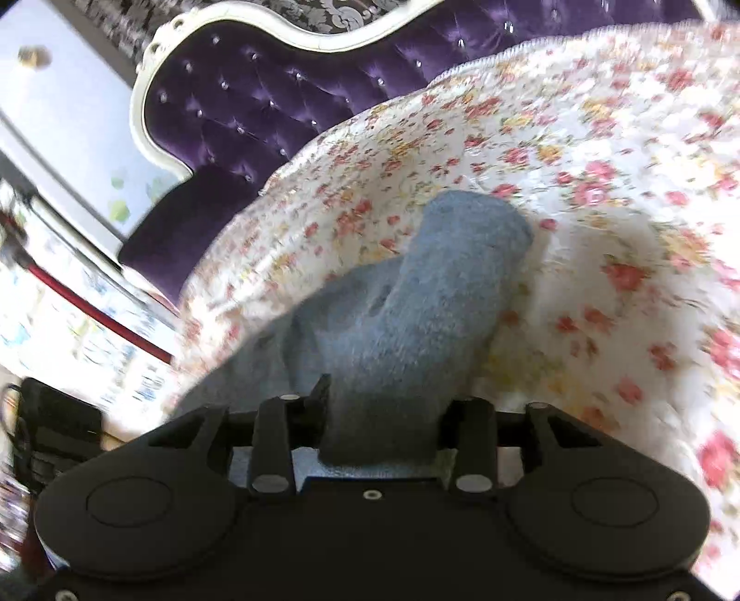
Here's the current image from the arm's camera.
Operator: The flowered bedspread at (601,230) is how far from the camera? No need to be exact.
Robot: 17 cm.
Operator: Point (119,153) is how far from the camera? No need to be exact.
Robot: 72 cm.
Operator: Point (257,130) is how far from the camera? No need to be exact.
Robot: 72 cm.
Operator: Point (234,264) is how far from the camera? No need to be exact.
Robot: 53 cm.
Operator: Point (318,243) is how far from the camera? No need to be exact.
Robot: 39 cm.
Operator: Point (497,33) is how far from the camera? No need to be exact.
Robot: 42 cm.
